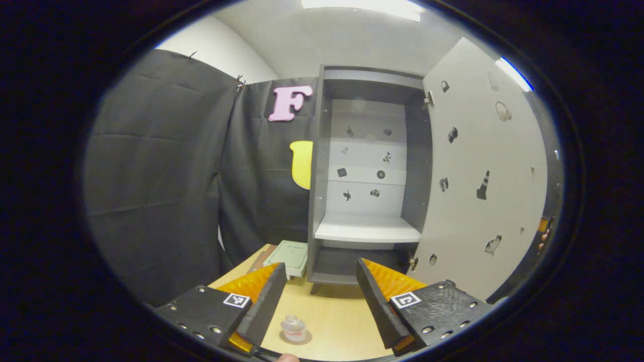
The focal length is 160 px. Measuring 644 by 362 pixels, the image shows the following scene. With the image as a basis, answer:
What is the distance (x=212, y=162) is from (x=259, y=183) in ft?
1.333

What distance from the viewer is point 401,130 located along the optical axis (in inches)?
27.49

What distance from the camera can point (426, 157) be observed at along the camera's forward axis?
471 millimetres

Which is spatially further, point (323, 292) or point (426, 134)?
point (323, 292)

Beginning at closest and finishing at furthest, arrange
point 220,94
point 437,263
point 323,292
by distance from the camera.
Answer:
point 437,263, point 323,292, point 220,94

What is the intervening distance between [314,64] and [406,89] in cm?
303.4

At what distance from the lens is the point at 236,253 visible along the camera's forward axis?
1.021m

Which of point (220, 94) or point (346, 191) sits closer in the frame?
point (346, 191)

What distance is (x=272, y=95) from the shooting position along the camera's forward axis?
41.80 inches

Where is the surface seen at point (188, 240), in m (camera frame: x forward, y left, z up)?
(0.698, 0.829, -0.406)

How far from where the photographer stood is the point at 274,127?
3.376 ft

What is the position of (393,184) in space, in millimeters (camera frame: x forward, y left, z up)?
(717, -354, -4)

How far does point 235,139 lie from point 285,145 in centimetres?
39.3

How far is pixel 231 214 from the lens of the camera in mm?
995

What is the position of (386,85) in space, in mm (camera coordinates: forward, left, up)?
(456, -246, 416)

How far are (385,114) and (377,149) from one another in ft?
0.732

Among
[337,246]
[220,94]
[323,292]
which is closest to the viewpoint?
[323,292]

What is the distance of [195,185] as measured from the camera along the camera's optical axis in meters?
0.806

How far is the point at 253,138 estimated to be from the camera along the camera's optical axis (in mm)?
1041

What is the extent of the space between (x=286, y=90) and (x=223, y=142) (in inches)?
26.29

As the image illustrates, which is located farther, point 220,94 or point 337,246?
point 220,94

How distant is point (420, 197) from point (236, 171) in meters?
1.077

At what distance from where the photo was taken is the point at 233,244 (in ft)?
3.321
